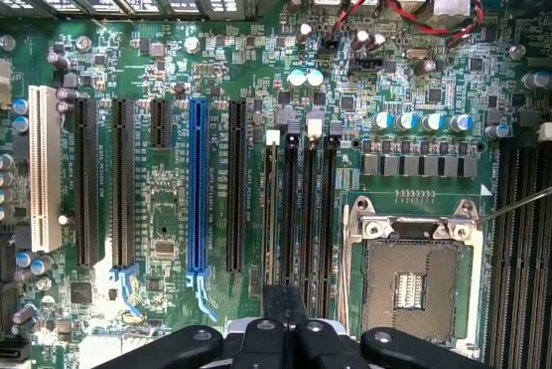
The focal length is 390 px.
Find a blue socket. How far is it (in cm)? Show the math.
Position in the image: (198, 192)
Edge pixels: (196, 274), (199, 99)
Size in pixels = sqrt((199 - 196)^2 + (274 - 99)^2) = 175 px
True size ≈ 9.1 cm
Depth = focal length * true size / size in pixels = 390 * 9.1 / 175 = 20.3 cm
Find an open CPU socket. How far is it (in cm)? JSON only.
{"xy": [409, 281], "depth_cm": 21.1}
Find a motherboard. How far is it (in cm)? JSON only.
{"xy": [172, 62], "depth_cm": 20.6}
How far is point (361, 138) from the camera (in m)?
0.207
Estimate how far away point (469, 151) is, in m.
0.206
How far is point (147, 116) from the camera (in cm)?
20.8
